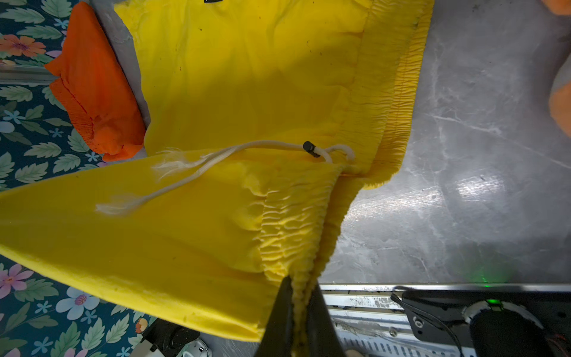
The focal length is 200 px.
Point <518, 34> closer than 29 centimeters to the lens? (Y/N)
Y
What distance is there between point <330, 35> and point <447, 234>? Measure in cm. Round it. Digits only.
25
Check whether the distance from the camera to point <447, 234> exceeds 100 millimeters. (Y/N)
Y
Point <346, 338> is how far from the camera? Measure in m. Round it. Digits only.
0.36
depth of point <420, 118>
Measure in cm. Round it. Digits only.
22
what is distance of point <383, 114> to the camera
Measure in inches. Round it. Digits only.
7
